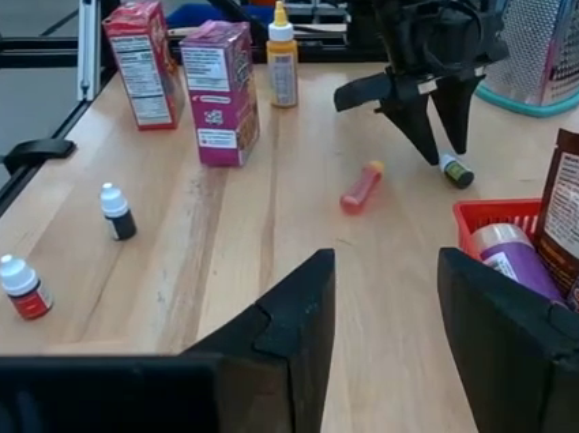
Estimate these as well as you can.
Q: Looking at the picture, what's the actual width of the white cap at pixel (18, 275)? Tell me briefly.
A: Around 1.0 in across.
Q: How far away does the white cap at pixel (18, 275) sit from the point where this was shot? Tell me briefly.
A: Approximately 10.8 in.
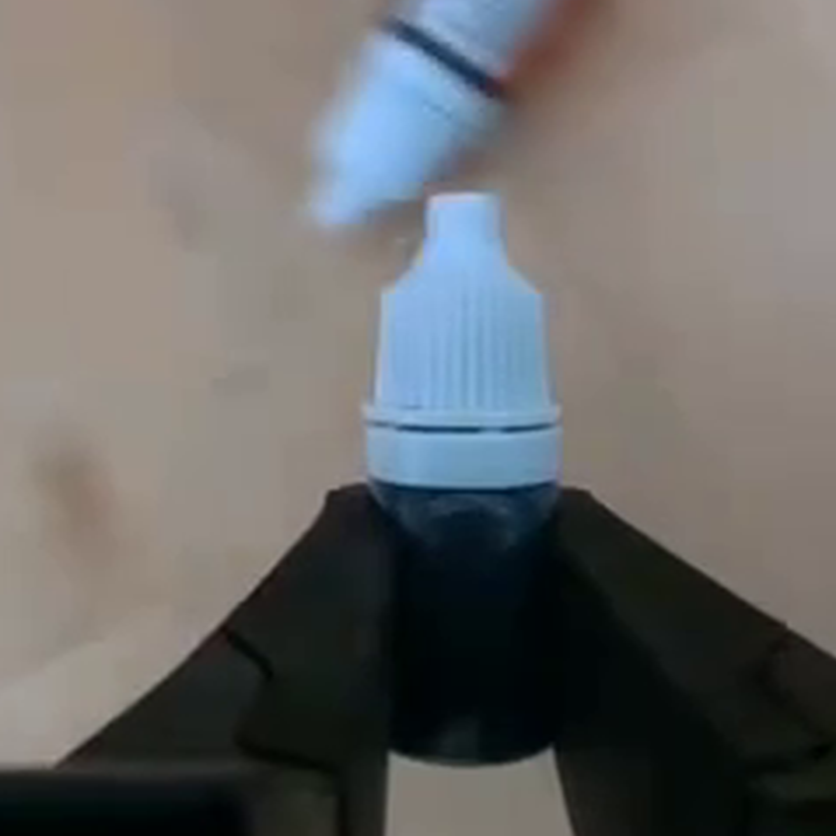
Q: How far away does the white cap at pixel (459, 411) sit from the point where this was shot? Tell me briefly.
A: Approximately 3.8 in.
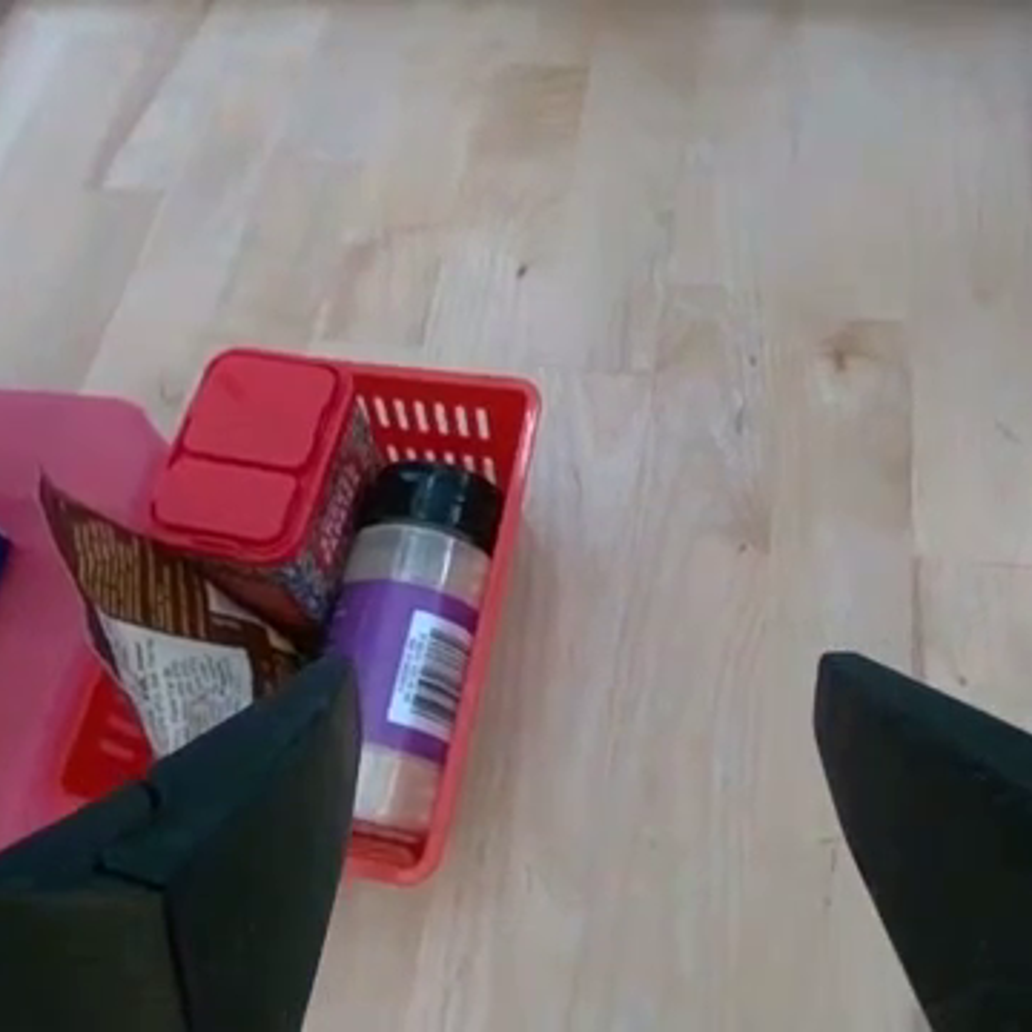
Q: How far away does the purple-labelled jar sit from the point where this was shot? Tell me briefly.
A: Approximately 10.6 in.
